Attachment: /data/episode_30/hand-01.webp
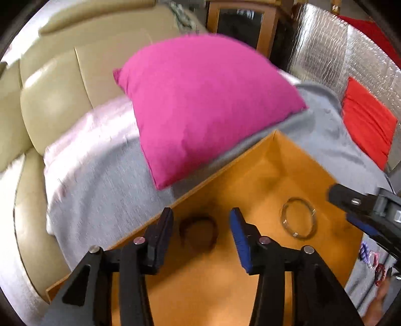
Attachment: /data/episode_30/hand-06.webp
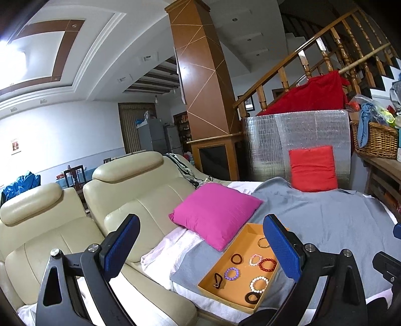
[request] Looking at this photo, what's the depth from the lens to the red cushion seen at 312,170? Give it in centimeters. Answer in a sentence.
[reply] I'd say 97.2 cm.
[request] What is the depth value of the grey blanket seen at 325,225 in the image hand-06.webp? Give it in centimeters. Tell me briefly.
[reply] About 50.7 cm.
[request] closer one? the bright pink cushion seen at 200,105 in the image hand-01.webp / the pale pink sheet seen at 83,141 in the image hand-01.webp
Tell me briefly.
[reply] The bright pink cushion, I think.
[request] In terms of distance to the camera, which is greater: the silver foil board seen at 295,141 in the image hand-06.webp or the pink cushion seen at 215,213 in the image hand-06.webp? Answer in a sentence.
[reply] The farther one is the silver foil board.
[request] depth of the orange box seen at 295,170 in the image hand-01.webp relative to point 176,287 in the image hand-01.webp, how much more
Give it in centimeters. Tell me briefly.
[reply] 7.1 cm behind.
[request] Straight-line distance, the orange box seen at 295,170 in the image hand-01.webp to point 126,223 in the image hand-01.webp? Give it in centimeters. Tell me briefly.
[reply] 25.1 cm or so.
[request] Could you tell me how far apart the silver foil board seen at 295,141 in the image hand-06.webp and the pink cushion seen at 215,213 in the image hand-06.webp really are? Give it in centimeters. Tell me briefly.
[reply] Estimated: 97.5 cm.
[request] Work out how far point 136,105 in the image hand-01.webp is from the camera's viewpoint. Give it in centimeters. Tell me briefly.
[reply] Estimated at 22.0 cm.
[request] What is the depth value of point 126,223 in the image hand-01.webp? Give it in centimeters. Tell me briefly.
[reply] Maybe 17.6 cm.
